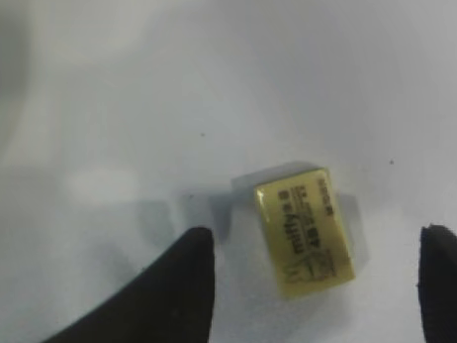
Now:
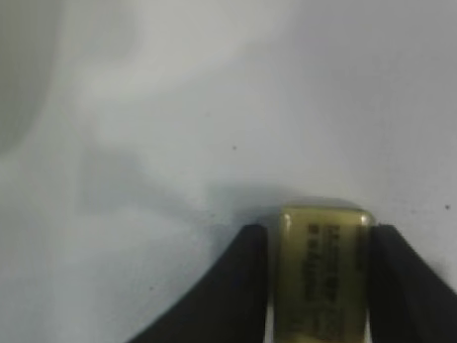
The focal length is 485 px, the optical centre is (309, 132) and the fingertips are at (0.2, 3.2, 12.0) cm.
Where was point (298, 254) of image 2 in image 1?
[277, 219]
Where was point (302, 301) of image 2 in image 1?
[293, 255]
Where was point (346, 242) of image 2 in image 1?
[313, 196]
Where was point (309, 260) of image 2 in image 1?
[288, 221]
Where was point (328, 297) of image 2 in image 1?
[314, 245]
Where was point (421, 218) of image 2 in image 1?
[371, 173]
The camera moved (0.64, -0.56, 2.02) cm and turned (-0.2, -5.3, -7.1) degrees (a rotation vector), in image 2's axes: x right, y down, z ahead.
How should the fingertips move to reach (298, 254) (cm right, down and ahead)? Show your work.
Same point in image 1: (277, 219)
Lens distortion: small
Without the rotation = (277, 219) rotated by (0.2, 5.3, 7.1) degrees = (311, 215)
Parallax in y = 215 − 254 = -39 px
Pixels from centre = 215 − 132 = 83 px
Depth = (focal length × move down − pixels from centre × move ahead) / parallax = (485 × (-0.56) − 83 × 2.02) / (-39) = (-271.6 − 167.66) / (-39) = -439.26 / (-39) = 11.3 cm
Right of the camera = (x − centre x) × depth / focal length = (298 − 309) × 11.3 / 485 = -0.3 cm
Down from the camera = (y − centre y) × depth / focal length = (254 − 132) × 11.3 / 485 = 2.8 cm
Offset = (right, down, depth) − fingertips = (-0.3, 2.8, 11.3) − (0.2, 3.2, 12.0) = (-0.5, -0.4, -0.7) cm
Between the fingers? yes
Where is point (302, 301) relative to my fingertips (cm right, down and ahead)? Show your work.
Same point in image 1: (293, 255)
Lens distortion: small
Without the rotation = (293, 255) rotated by (0.2, 5.3, 7.1) degrees = (323, 253)
Parallax in y = 253 − 301 = -48 px
Pixels from centre = 253 − 132 = 121 px
Depth = (focal length × move down − pixels from centre × move ahead) / parallax = (485 × (-0.56) − 121 × 2.02) / (-48) = (-271.6 − 244.42) / (-48) = -516.02 / (-48) = 10.8 cm
Right of the camera = (x − centre x) × depth / focal length = (302 − 309) × 10.8 / 485 = -0.2 cm
Down from the camera = (y − centre y) × depth / focal length = (301 − 132) × 10.8 / 485 = 3.8 cm
Offset = (right, down, depth) − fingertips = (-0.2, 3.8, 10.8) − (0.2, 3.2, 12.0) = (-0.4, 0.6, -1.2) cm
Between the fingers? yes
